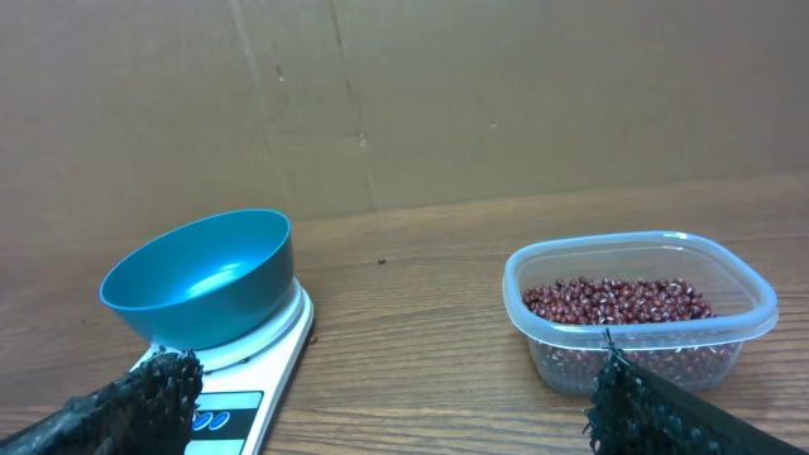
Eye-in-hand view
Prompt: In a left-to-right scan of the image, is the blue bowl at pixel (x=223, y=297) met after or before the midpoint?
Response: before

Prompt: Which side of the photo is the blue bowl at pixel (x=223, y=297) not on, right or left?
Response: right

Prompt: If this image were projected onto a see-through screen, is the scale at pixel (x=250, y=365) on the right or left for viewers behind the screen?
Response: right

